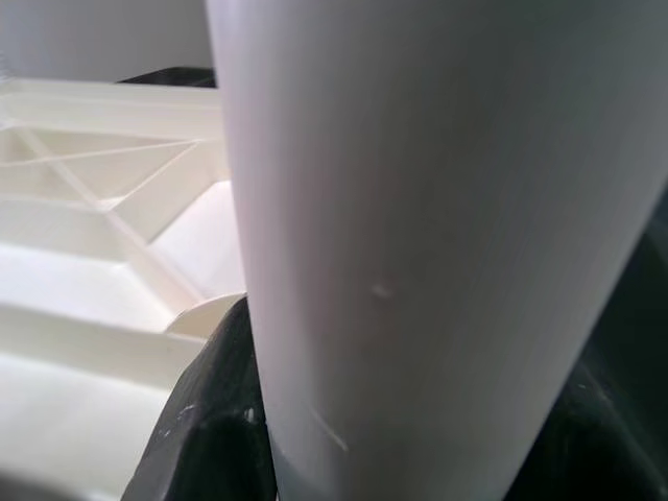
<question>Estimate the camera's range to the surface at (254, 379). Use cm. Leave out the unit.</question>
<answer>6.1</answer>
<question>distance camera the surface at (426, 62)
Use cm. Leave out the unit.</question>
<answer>4.0</answer>
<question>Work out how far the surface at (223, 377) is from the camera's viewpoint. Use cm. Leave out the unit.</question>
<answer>6.0</answer>
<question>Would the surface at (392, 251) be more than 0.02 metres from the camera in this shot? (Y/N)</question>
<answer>Y</answer>
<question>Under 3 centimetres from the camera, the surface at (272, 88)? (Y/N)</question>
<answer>N</answer>
